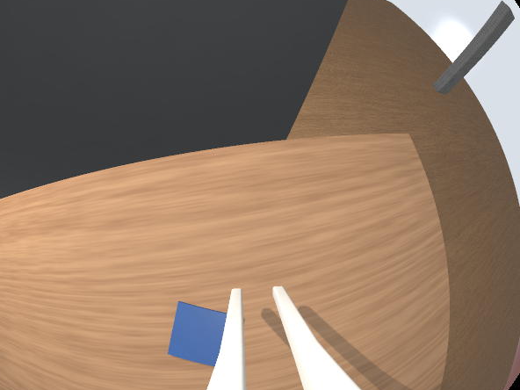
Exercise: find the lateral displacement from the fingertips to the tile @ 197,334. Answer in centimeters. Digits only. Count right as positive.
-4.1

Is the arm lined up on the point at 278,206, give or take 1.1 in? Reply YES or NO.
NO.

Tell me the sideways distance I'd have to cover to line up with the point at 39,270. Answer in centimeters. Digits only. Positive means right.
-20.4

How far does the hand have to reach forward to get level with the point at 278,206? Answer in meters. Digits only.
0.037

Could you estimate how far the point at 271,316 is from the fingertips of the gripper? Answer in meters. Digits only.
0.033

